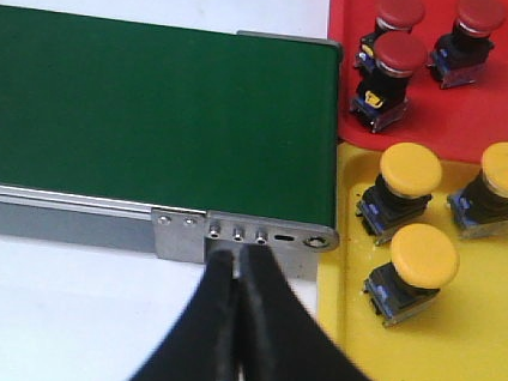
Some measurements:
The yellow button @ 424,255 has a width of 3.7 cm.
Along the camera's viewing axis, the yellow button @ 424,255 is 33.2 cm out.
